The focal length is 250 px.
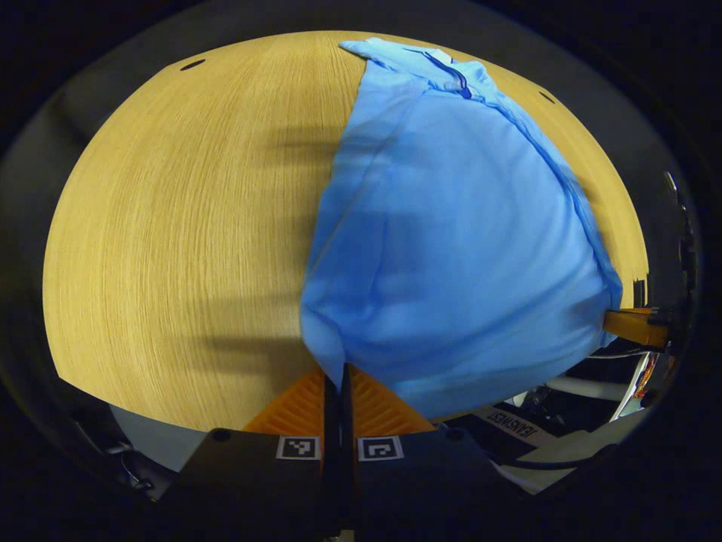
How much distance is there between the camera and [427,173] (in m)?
0.170

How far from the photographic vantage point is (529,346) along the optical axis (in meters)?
0.166

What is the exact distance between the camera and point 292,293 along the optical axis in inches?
5.87

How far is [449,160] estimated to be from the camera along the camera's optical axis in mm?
176

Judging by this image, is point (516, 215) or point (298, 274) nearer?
point (298, 274)

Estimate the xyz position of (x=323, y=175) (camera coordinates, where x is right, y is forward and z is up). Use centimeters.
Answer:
(-2.6, 16.5, 8.1)

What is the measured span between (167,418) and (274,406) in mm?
141

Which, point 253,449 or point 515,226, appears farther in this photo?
point 515,226

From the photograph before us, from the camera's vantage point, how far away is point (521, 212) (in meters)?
0.177

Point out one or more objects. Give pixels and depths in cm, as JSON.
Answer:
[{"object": "light blue shirt", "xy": [457, 241], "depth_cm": 16.6}, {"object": "wooden table", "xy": [180, 241], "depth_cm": 14.1}]

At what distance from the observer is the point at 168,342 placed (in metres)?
0.128

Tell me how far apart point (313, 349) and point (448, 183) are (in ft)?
0.557

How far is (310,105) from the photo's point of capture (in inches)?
6.98

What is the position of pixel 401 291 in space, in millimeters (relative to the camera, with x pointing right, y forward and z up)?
(26, 153, -15)

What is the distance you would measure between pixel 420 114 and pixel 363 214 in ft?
0.469

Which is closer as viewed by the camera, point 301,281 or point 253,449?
point 253,449

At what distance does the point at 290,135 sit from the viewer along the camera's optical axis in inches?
6.60

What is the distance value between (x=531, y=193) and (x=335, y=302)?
0.218m
